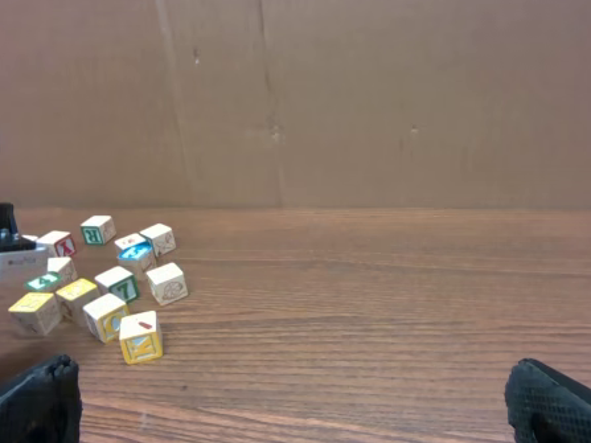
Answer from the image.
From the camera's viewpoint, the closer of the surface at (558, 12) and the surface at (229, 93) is the surface at (558, 12).
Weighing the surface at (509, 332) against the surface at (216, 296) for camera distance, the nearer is the surface at (509, 332).
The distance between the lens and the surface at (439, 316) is 0.391 m.
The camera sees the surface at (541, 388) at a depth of 0.083 m.
